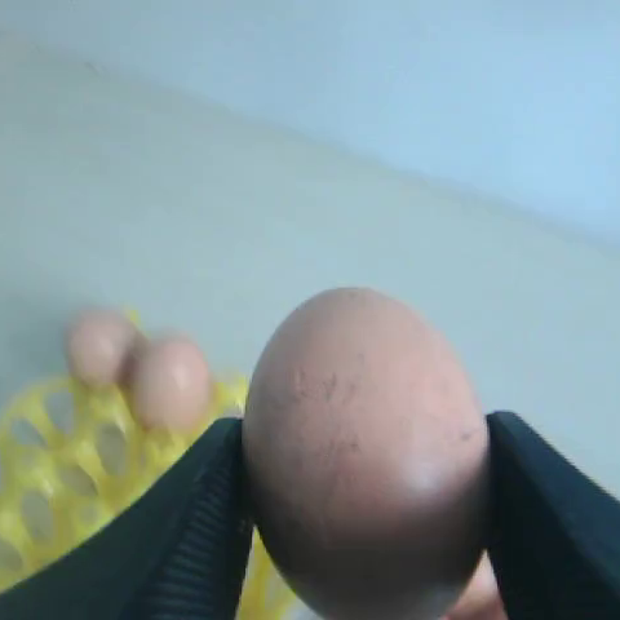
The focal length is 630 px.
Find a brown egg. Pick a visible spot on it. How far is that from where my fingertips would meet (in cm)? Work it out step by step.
Where the fingertips would meet: at (364, 463), depth ~ 12.0 cm
Brown egg: at (364, 429), depth ~ 9.7 cm
Ahead = object depth - fingertip depth = 9.7 - 12.0 = -2.3 cm
Right of the fingertips ~ 0.0 cm
Down from the fingertips ~ -1.2 cm
Total distance = sqrt(ahead**2 + right**2 + down**2) = sqrt((-2.3)**2 + 0.0**2 + (-1.2)**2) = 2.6 cm
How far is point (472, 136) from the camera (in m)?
0.525
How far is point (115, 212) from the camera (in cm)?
55.1
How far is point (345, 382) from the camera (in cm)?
10.0
